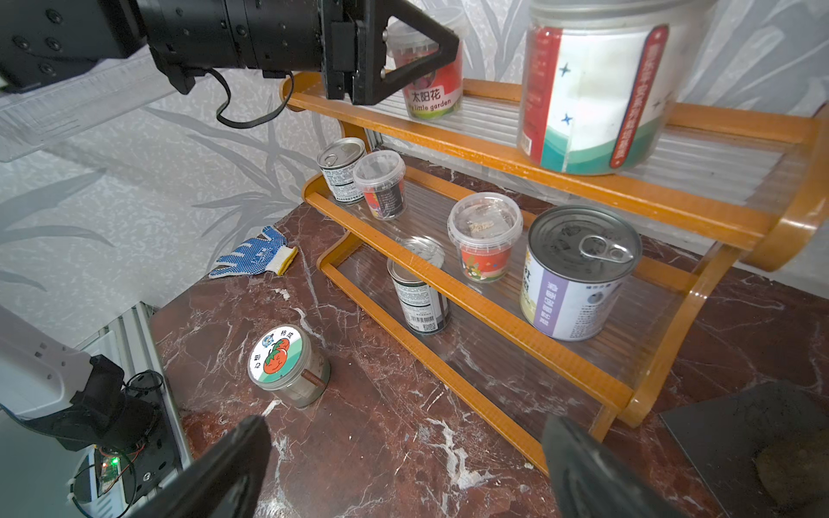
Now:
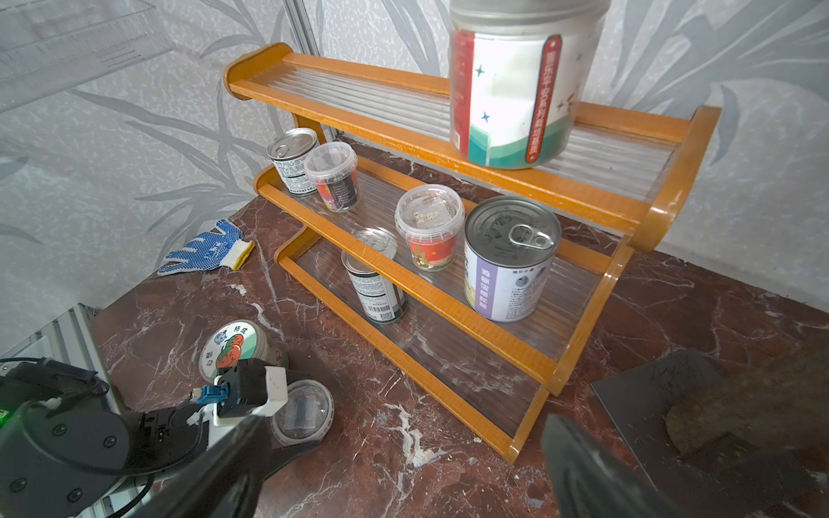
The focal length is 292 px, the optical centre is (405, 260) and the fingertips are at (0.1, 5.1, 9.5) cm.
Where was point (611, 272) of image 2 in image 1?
[698, 290]
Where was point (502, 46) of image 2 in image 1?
[595, 41]
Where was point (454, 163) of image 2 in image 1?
[523, 170]
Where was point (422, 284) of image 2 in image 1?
[473, 296]
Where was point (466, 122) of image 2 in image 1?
[541, 126]
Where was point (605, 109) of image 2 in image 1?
[703, 109]
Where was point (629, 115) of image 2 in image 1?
[733, 114]
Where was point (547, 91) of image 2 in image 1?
[644, 88]
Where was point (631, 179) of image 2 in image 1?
[739, 185]
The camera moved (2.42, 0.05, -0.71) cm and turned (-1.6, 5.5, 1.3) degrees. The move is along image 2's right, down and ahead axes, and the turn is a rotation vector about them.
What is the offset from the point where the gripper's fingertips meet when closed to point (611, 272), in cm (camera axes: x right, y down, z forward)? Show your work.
Match in image 1: (698, 290)
Lens distortion: small
Without the rotation = (698, 290) rotated by (1.6, -5.5, -1.3) degrees = (646, 274)
Parallax in x = 646 - 611 = 35 px
Pixels from centre = 646 - 405 = 241 px
Depth = (focal length * move right - pixels from centre * move ahead) / parallax = (292 * 2.42 - 241 * (-0.71)) / 35 = (706.64 - (-171.11)) / 35 = 877.75 / 35 = 25.1 cm
Right of the camera ~ 17.8 cm
Down from the camera ~ 0.9 cm
Offset = (right, down, depth) - fingertips = (17.8, 0.9, 25.1) - (0.1, 5.1, 9.5) = (17.7, -4.2, 15.6) cm
Would the fingertips close on that exact spot? no
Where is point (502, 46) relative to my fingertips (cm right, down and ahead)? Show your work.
Match in image 1: (595, 41)
Lens distortion: small
Without the rotation = (595, 41) rotated by (1.6, -5.5, -1.3) degrees = (556, 37)
Parallax in x = 556 - 502 = 54 px
Pixels from centre = 556 - 405 = 151 px
Depth = (focal length * move right - pixels from centre * move ahead) / parallax = (292 * 2.42 - 151 * (-0.71)) / 54 = (706.64 - (-107.21)) / 54 = 813.85 / 54 = 15.1 cm
Right of the camera ~ 5.0 cm
Down from the camera ~ -10.4 cm
Offset = (right, down, depth) - fingertips = (5.0, -10.4, 15.1) - (0.1, 5.1, 9.5) = (4.9, -15.5, 5.6) cm
Would the fingertips close on that exact spot? no
